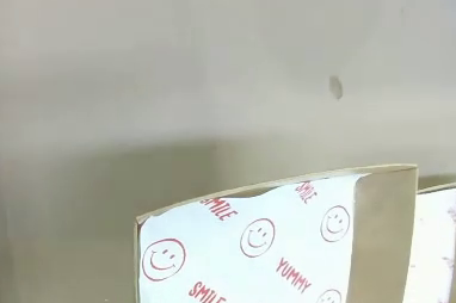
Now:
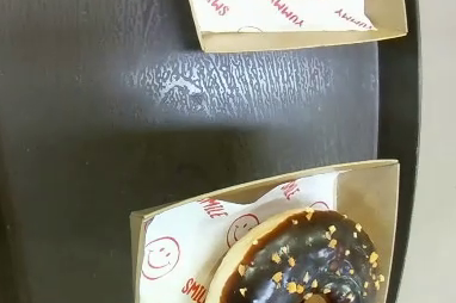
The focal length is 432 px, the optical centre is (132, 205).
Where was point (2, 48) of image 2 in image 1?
out of view
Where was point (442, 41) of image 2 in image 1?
[44, 134]
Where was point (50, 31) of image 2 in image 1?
out of view
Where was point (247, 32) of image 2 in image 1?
out of view
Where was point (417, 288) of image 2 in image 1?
out of view
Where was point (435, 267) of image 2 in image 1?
out of view
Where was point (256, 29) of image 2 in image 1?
out of view
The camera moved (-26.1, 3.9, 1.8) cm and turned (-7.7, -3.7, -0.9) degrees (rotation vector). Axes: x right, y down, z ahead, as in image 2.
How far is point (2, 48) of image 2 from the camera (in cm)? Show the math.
Match in image 1: out of view, so can't triangulate
Depth ≈ 23.1 cm
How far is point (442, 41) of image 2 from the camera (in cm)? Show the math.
Match in image 1: (44, 134)
Lens distortion: too large to triangulate
Depth ≈ 23.9 cm
